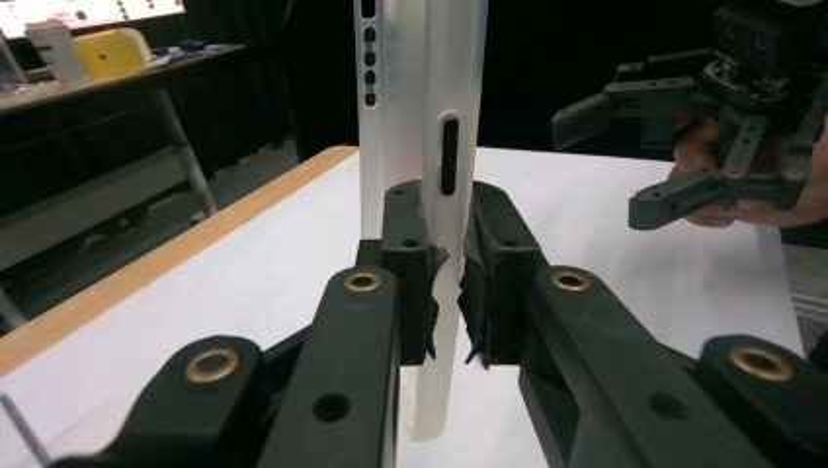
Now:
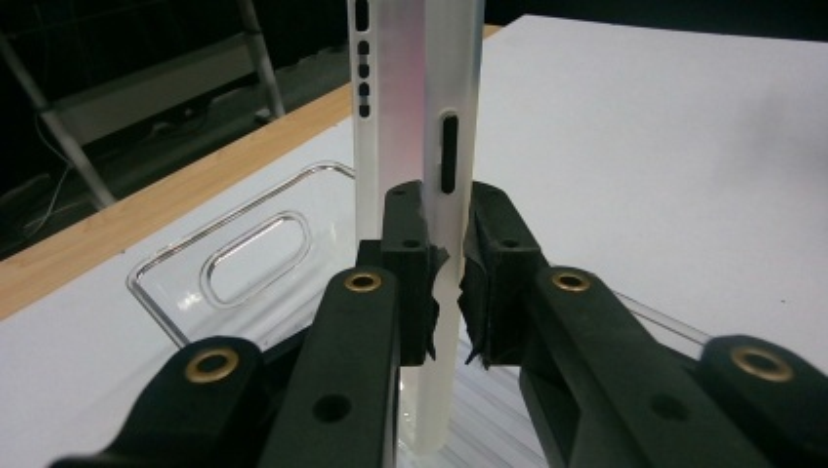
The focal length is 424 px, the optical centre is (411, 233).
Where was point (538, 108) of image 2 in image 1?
[341, 248]
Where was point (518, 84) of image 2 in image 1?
[336, 221]
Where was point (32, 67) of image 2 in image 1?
out of view
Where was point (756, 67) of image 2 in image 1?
[549, 185]
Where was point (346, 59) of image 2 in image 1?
[286, 154]
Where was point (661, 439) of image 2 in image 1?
on the gripper
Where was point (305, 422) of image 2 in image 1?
on the gripper
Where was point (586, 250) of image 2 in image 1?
hidden
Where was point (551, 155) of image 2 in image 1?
hidden
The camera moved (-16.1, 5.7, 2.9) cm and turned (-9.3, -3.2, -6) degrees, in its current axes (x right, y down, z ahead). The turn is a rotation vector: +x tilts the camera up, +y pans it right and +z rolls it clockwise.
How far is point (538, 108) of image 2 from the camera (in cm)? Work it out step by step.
Same point in image 1: (341, 248)
Lens distortion: small
With the camera's turn undone = (341, 248) rotated by (9.3, 3.2, 6) degrees = (367, 173)
Parallax in x = 367 - 538 = -171 px
Pixels from centre = 367 - 411 = -44 px
Depth = (focal length * move right - pixels from centre * move ahead) / parallax = (424 * (-16.1) - (-44) * 2.9) / (-171) = (-6826.4 - (-127.6)) / (-171) = -6698.8 / (-171) = 39.2 cm
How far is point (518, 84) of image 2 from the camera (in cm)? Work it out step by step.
Same point in image 1: (336, 221)
Lens distortion: small
With the camera's turn undone = (336, 221) rotated by (9.3, 3.2, 6) degrees = (364, 145)
Parallax in x = 364 - 518 = -154 px
Pixels from centre = 364 - 411 = -47 px
Depth = (focal length * move right - pixels from centre * move ahead) / parallax = (424 * (-16.1) - (-47) * 2.9) / (-154) = (-6826.4 - (-136.3)) / (-154) = -6690.1 / (-154) = 43.4 cm
